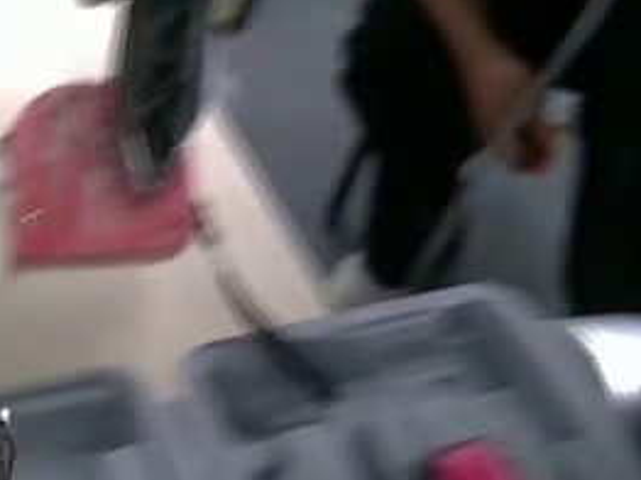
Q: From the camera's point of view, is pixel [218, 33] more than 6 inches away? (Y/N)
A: Y
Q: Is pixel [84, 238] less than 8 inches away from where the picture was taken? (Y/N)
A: N
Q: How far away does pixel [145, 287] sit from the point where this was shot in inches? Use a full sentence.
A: The depth of pixel [145, 287] is 13.6 inches.
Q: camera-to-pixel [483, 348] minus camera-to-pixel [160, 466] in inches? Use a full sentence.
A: The front-to-back separation from pixel [160, 466] back to pixel [483, 348] is 2.1 inches.
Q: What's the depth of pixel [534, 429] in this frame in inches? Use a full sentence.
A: The range from the camera to pixel [534, 429] is 11.4 inches.
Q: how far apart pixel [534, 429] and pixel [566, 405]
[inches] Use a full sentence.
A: Pixel [566, 405] lies at a distance from pixel [534, 429] of about 0.5 inches.
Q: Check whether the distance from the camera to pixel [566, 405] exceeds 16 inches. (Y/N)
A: N
